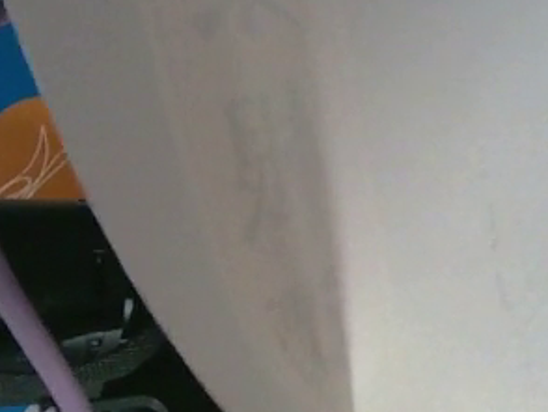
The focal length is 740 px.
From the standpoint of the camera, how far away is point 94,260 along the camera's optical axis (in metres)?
0.236

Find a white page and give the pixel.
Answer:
(381, 153)

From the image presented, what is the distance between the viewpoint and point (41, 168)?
79.6cm

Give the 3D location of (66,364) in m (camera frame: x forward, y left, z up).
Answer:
(0.236, 0.064, -0.050)

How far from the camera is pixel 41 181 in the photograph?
0.797 m

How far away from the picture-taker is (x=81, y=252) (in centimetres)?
23.6

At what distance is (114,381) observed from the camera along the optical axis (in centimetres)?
26.5

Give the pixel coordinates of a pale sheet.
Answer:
(325, 153)

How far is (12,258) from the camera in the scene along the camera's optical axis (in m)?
0.227

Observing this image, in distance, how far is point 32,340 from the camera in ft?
0.737

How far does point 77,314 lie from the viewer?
0.232 meters
